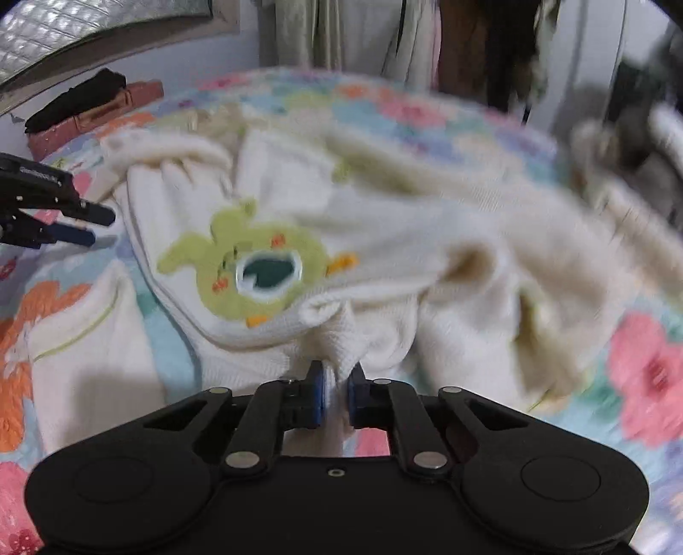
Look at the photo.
I need to know which is nearer the camera, point (462, 114) or point (543, 414).
Options: point (543, 414) | point (462, 114)
=> point (543, 414)
What distance separates point (317, 81) from point (506, 521)?
Options: 1.732 m | 0.928 m
=> 0.928 m
Who is nearer to the camera, point (317, 81) or point (506, 521)?
Options: point (317, 81) | point (506, 521)
=> point (506, 521)
Find the distance between point (269, 363) and the camera.
Options: 0.524 m | 0.161 m | 0.290 m
=> 0.161 m
Quick check: how far is point (269, 363) from point (462, 114)?
Options: 0.241 m | 0.139 m | 0.416 m | 0.718 m
=> 0.718 m
What's the depth to point (142, 55)?
Options: 2.708 m | 0.406 m | 1.439 m | 0.765 m
=> 0.765 m
